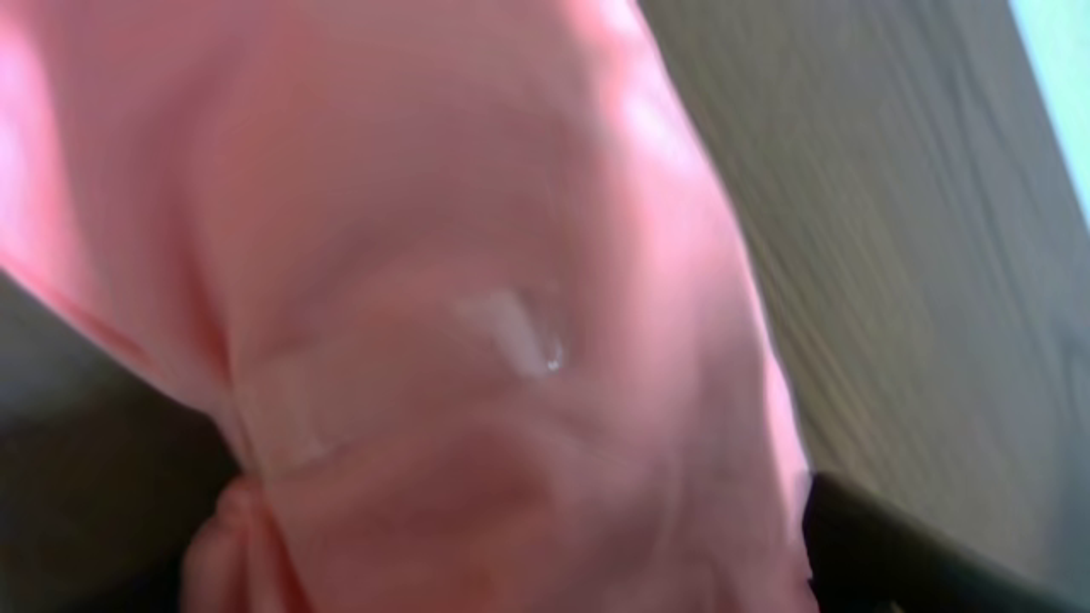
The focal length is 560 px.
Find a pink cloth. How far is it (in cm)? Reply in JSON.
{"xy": [365, 210], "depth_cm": 11.2}
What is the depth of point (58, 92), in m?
0.087
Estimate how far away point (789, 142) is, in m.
0.186
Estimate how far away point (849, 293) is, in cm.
20.1
